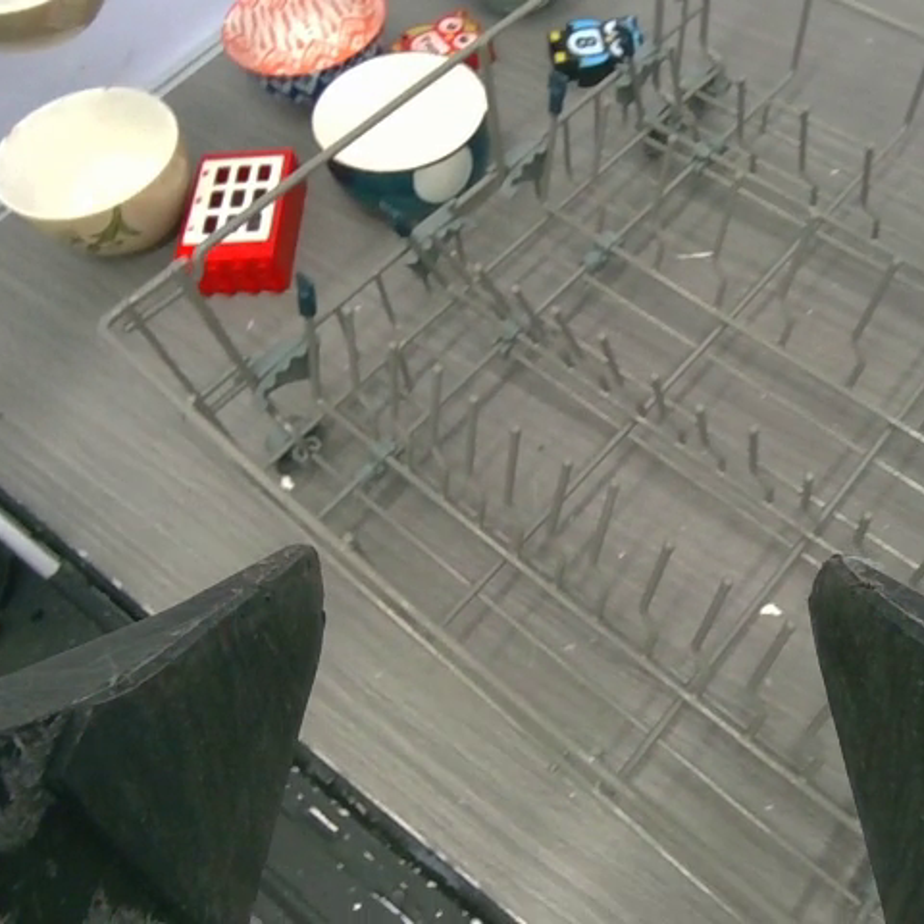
What's the grasp width for the white bowl at (91, 162)? Tell me briefly.
roughly 119 mm
distance from camera to the white bowl at (91, 162)? Tell me briefly.
It's about 544 mm away.
From the camera, how far is the dish rack? Tell me briefly.
Its depth is about 512 mm.
